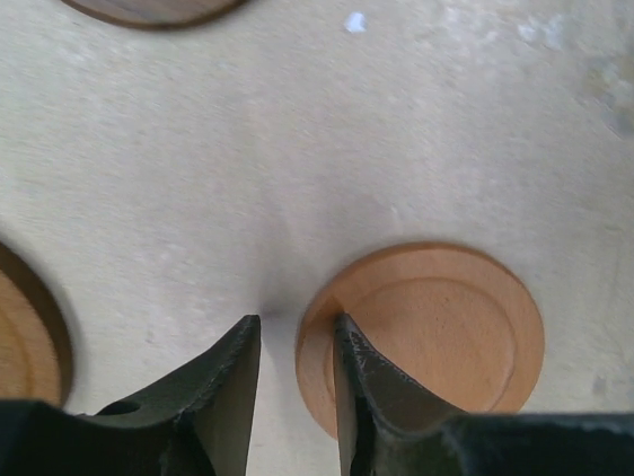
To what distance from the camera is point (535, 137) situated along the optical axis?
5.36 inches

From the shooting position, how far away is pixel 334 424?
0.164 metres

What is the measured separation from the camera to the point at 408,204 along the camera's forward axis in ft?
0.467

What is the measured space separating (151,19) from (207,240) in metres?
0.066

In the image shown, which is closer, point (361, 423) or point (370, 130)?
point (361, 423)

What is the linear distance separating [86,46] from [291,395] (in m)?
0.133

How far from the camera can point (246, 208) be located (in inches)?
5.58

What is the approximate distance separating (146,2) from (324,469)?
0.577 feet

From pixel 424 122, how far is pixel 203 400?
101mm

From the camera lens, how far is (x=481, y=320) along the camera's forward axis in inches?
6.00

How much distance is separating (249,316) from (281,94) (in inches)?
2.77

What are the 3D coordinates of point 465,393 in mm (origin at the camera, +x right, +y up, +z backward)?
(56, -58, -162)

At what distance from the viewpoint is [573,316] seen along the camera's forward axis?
0.514 ft

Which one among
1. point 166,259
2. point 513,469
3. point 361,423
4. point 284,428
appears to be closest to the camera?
point 513,469

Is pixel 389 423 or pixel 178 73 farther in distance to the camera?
pixel 178 73

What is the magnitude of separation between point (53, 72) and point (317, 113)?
0.078 metres

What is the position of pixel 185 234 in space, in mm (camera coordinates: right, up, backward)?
(-43, 1, -144)

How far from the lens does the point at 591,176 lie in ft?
0.461

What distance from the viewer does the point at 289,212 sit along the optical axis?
0.467 ft

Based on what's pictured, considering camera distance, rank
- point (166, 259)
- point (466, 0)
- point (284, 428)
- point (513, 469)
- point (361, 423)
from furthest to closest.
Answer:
point (284, 428) > point (166, 259) > point (466, 0) > point (361, 423) > point (513, 469)

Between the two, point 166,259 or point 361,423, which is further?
point 166,259

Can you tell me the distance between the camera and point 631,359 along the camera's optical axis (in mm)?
163

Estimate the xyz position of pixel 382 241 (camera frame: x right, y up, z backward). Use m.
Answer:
(0.022, -0.001, -0.146)
